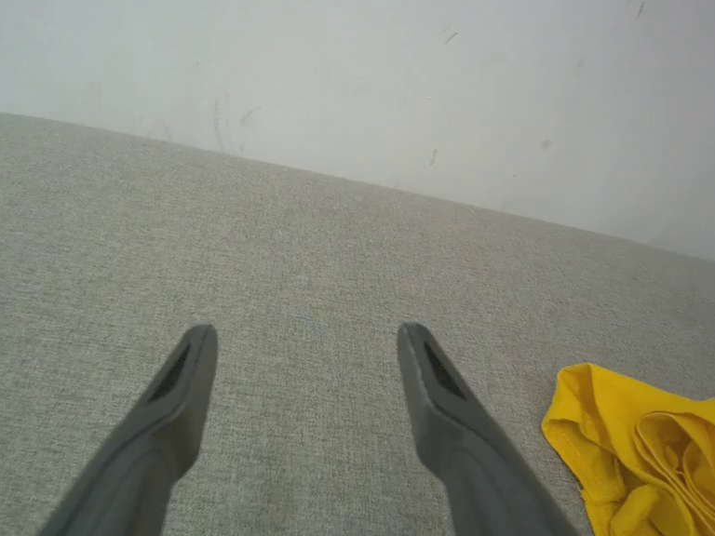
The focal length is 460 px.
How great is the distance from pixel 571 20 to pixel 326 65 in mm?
260

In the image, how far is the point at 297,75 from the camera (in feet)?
1.713

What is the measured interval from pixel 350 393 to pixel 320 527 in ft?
0.197

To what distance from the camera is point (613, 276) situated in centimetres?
37.4

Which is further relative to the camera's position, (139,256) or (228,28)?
(228,28)

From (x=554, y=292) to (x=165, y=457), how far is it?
30.4cm

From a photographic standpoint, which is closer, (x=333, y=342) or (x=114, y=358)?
(x=114, y=358)

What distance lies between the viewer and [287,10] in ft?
1.576

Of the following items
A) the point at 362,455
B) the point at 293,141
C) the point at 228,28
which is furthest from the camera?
the point at 293,141

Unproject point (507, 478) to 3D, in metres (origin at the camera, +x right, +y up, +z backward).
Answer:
(0.021, -0.030, -0.068)

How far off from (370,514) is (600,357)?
0.176 metres

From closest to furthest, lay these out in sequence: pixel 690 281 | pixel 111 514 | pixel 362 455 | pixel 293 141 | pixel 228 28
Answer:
pixel 111 514, pixel 362 455, pixel 690 281, pixel 228 28, pixel 293 141

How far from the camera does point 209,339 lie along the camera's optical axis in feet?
0.317

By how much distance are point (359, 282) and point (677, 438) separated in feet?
0.561

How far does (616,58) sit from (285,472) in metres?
0.553

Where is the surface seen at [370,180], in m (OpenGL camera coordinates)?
(0.015, 0.113, -0.600)

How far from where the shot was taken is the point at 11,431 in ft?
0.533

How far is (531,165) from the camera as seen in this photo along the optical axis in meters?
0.592

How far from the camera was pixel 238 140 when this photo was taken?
1.862ft

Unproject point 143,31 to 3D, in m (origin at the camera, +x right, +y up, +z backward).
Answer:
(-0.235, 0.261, -0.488)

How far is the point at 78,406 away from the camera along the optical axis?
17.6 cm

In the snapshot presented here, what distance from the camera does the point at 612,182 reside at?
610 millimetres
